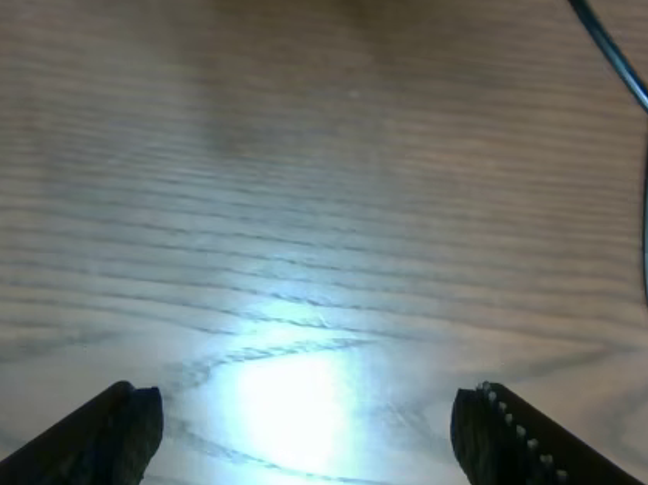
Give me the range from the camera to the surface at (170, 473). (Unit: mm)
223 mm.
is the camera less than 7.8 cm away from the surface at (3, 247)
Nope.
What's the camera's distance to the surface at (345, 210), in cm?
19.4 cm.
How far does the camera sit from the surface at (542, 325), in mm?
220 mm.
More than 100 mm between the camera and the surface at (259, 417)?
Yep.
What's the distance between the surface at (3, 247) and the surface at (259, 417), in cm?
12.3 cm.
